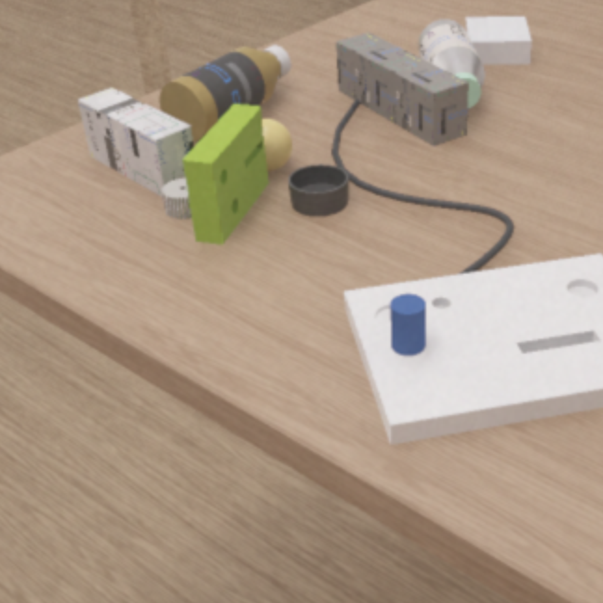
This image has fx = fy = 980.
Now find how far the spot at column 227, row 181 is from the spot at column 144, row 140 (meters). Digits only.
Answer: 0.10
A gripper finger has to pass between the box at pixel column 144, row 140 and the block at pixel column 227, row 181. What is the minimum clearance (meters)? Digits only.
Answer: 0.03
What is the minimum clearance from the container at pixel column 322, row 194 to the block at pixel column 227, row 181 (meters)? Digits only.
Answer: 0.03
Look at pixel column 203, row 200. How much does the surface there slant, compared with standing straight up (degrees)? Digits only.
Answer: 0
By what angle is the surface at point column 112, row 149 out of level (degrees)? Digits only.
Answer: 90
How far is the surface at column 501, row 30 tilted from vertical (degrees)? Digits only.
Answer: 90
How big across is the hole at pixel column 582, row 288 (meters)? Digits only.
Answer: 0.02
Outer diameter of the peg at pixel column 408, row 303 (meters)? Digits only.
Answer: 0.02
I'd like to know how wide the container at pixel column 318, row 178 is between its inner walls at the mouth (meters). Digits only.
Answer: 0.04
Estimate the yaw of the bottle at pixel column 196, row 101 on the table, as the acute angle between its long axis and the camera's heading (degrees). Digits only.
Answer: 40
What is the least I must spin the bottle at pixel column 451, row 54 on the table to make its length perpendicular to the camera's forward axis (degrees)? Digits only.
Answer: 87
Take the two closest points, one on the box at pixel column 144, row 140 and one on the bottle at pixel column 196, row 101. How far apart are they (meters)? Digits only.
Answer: 0.04
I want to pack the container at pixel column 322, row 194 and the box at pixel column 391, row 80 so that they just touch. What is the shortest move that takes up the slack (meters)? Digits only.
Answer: 0.11
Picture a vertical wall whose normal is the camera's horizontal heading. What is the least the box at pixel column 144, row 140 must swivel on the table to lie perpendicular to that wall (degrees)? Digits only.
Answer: 39
